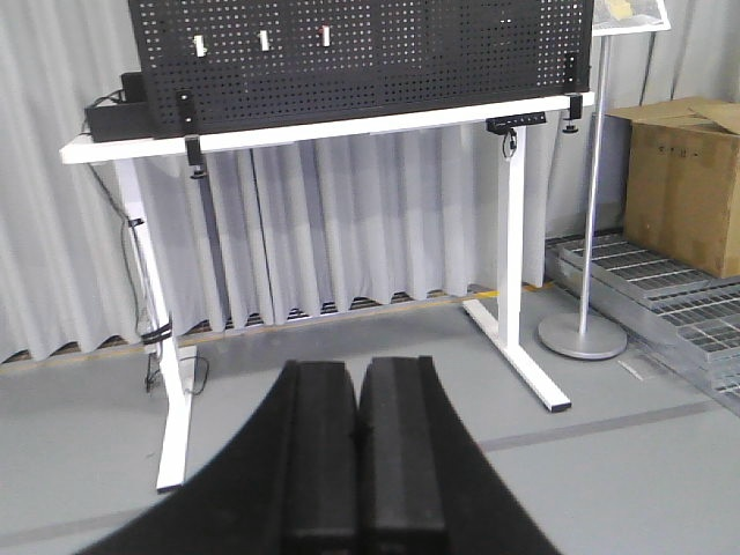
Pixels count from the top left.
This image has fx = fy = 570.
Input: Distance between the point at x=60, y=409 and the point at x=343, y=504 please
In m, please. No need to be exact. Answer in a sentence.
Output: It's about 1.9 m.
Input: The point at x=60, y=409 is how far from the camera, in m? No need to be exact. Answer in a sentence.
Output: The camera is 1.7 m from the point at x=60, y=409.
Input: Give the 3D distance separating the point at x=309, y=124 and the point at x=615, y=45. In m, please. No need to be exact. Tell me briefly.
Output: Close to 1.5 m.
